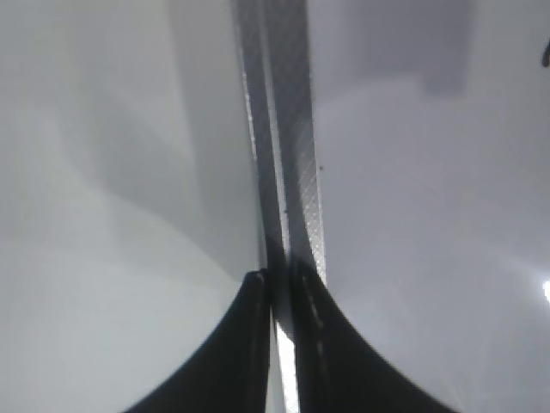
| nearer of the spot at column 63, row 264 and the spot at column 171, row 64 | the spot at column 171, row 64 |
| depth reading for the spot at column 145, row 32 | 11 cm |
| depth at the spot at column 145, row 104 | 12 cm |
| lens-to-spot at column 386, row 120 distance | 12 cm |
| camera range to the spot at column 75, row 43 | 12 cm |
